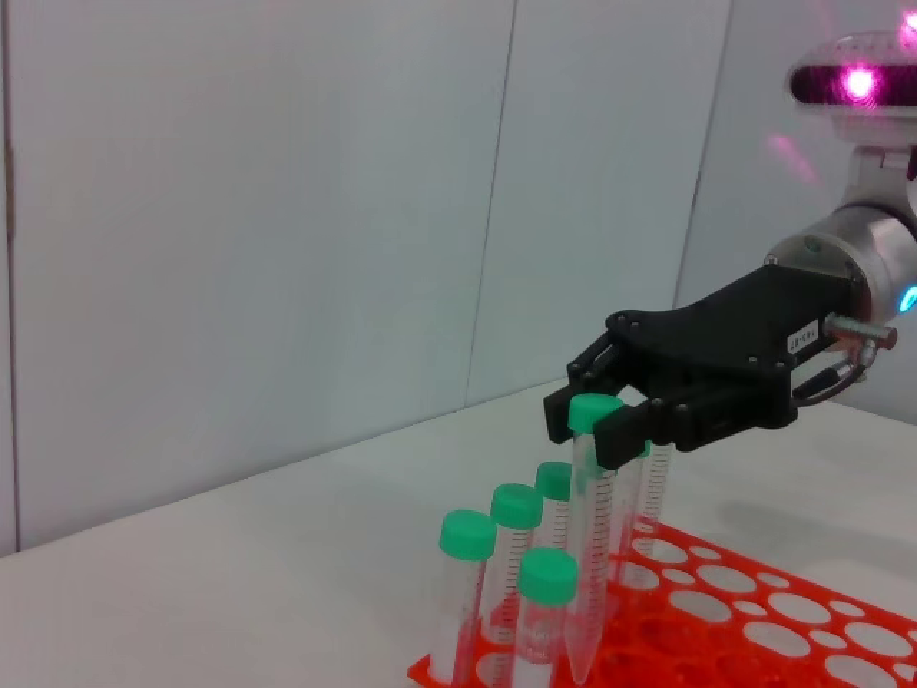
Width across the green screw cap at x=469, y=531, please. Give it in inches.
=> That'd be about 0.8 inches.
